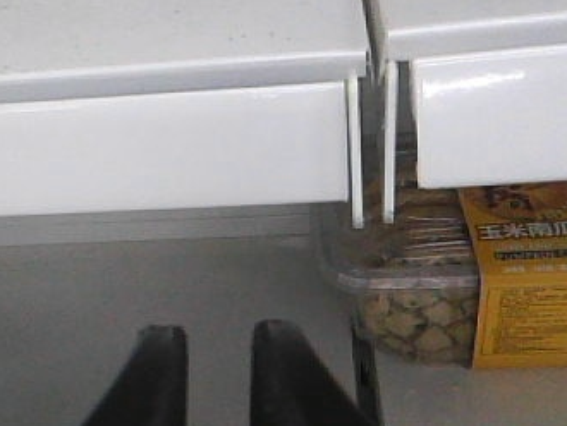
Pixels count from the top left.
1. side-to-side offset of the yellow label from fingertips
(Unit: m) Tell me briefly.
It comes to 0.167 metres right.
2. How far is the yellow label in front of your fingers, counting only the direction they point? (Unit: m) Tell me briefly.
About 0.287 metres.
